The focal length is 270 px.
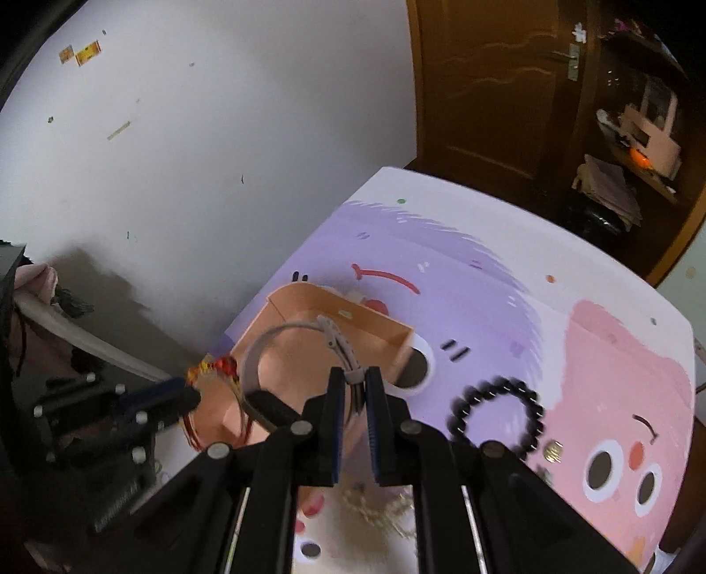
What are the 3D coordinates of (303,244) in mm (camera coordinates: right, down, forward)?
(-65, -77, 340)

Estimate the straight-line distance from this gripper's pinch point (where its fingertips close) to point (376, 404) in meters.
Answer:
0.04

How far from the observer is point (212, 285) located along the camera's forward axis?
2.600ft

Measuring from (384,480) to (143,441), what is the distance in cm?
11.9

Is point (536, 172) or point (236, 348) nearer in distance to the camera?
point (236, 348)

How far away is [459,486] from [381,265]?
0.880ft

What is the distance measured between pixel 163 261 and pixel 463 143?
1.51 metres

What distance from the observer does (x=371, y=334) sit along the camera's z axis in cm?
25.3

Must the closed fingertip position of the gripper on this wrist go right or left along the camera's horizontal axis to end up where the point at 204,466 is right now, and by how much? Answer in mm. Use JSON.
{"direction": "left", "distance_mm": 43}

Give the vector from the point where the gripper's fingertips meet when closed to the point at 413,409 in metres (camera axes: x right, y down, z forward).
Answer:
(0.050, 0.054, 0.089)

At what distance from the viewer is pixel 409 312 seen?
26.9cm

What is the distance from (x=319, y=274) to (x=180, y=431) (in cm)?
24.2

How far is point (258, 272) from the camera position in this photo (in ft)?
3.09

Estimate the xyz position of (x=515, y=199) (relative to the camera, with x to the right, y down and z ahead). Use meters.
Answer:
(0.938, -0.610, 1.285)

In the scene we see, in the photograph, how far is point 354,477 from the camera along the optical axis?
19.2 centimetres

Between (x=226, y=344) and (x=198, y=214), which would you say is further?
(x=198, y=214)

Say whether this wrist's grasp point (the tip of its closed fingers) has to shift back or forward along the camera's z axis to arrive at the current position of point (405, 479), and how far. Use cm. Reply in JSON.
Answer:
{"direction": "back", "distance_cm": 6.4}

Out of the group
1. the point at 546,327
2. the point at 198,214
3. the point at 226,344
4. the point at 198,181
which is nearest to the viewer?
the point at 546,327

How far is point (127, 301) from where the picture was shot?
55.0 centimetres

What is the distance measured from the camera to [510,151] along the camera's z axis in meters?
1.07

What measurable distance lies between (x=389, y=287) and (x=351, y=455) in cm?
17.3

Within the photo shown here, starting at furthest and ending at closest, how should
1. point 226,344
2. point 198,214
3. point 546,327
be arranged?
point 198,214 > point 226,344 > point 546,327

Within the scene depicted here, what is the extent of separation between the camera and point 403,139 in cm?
125.5

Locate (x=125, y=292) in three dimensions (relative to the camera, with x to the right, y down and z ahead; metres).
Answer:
(-0.615, -0.033, 0.533)

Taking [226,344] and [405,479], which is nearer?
[405,479]

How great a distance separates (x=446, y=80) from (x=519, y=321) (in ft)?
4.54

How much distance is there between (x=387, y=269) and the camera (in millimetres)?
301
